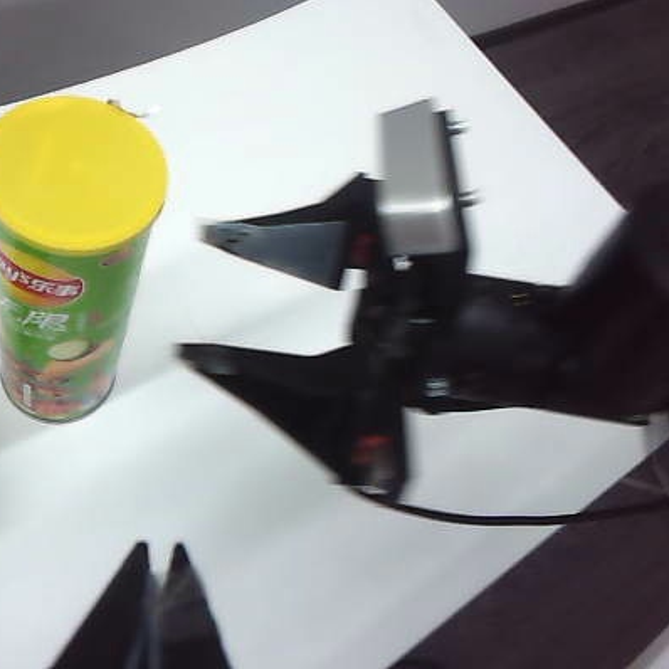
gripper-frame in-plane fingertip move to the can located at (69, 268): left: 2.1 in, then down: 2.5 in
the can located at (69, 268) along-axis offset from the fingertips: 7.5 in
